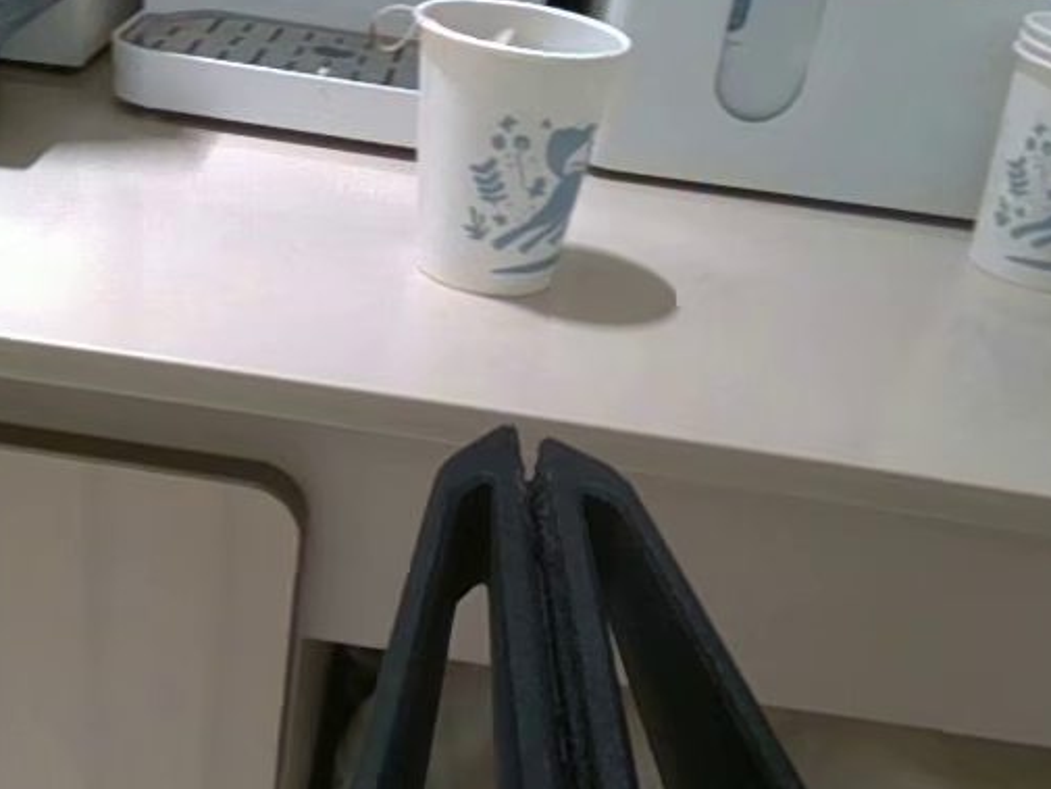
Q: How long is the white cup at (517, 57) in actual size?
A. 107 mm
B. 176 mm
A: A.
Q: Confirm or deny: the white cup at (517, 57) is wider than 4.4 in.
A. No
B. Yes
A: A.
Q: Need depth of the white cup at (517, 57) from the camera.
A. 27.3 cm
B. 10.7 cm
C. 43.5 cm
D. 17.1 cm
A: C.
